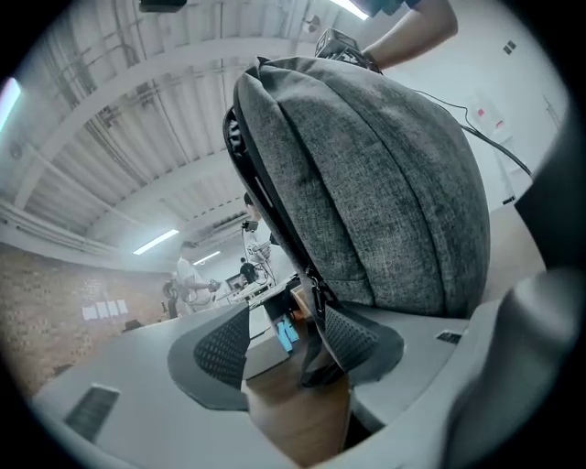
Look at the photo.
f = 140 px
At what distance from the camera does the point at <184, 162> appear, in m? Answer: Maybe 1.741 m.
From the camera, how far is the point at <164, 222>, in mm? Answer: The depth is 2543 mm.
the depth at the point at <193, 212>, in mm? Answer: Estimated at 2949 mm.
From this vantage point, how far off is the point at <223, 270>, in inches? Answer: That's 179.0 in.
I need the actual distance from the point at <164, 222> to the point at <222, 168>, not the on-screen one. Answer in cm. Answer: Around 210.2 cm, point to point.
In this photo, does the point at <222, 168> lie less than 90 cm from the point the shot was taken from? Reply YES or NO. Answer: NO
